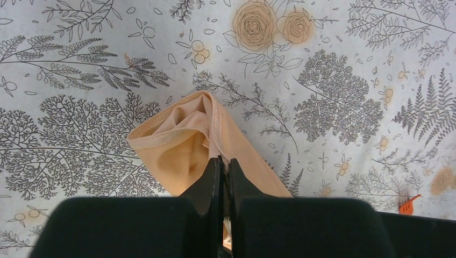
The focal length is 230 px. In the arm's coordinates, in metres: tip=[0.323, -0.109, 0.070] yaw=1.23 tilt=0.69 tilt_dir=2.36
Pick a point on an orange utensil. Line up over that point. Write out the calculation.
Orange utensil: at (407, 208)
Spot straight below the gripper: (214, 147)
Offset right in the image ≈ 0.292 m
Offset up in the image ≈ -0.133 m
Image right, in the arm's axes = (cos(yaw), sin(yaw)) = (cos(1.23), sin(1.23)) = (0.334, 0.942)
Image up, in the arm's axes = (-sin(yaw), cos(yaw)) = (-0.942, 0.334)
Move = offset right × image right + offset up × image up = 0.292 × (0.334, 0.942) + (-0.133) × (-0.942, 0.334) = (0.223, 0.231) m
New position = tip + move = (0.323, -0.109) + (0.223, 0.231) = (0.546, 0.122) m
Distance to move = √(0.223² + 0.231²) = 0.321 m
Lined up before the move (within 0.02 m)? 0.321 ≥ 0.02, so no
